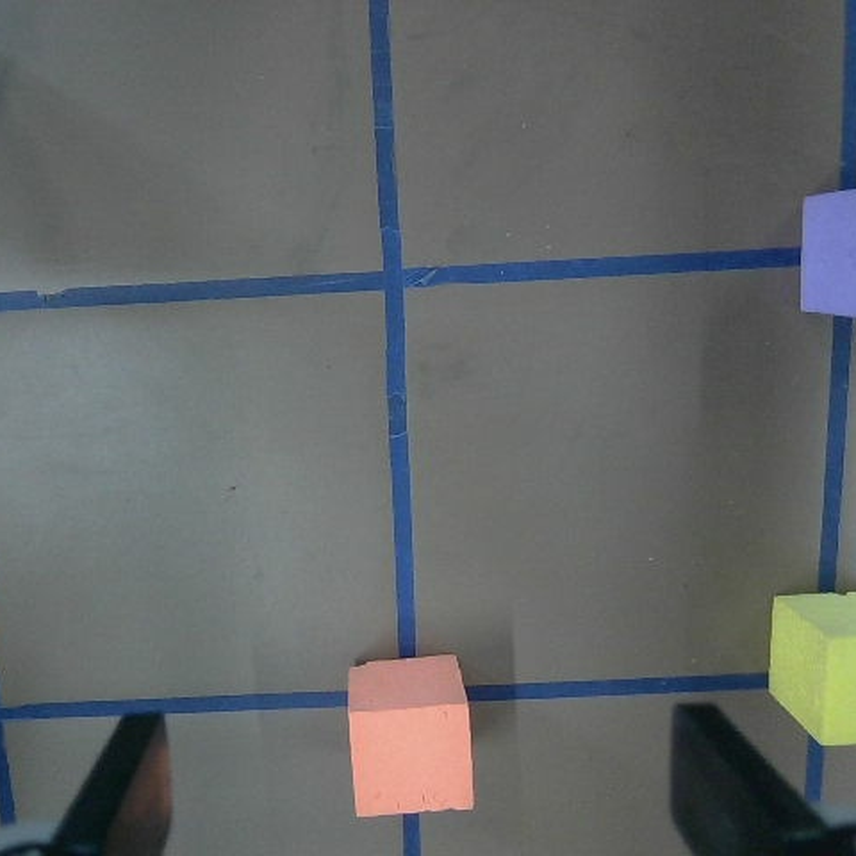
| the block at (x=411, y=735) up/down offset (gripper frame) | down: 5.0 in |
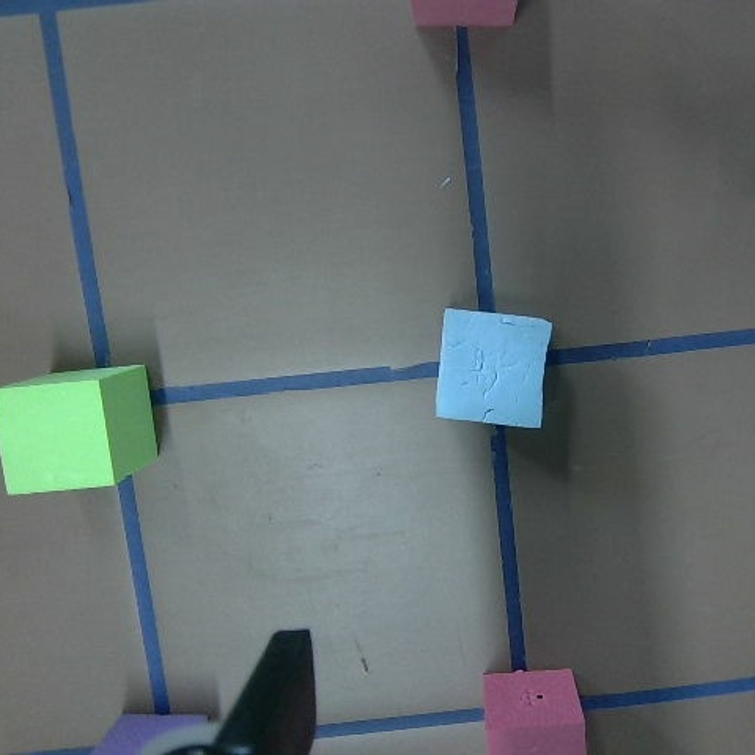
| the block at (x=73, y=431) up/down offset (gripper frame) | up: 0.1 in |
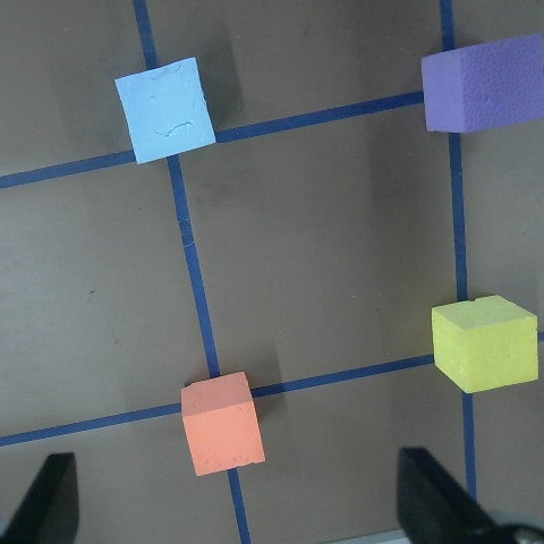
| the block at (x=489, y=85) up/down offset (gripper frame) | up: 6.5 in |
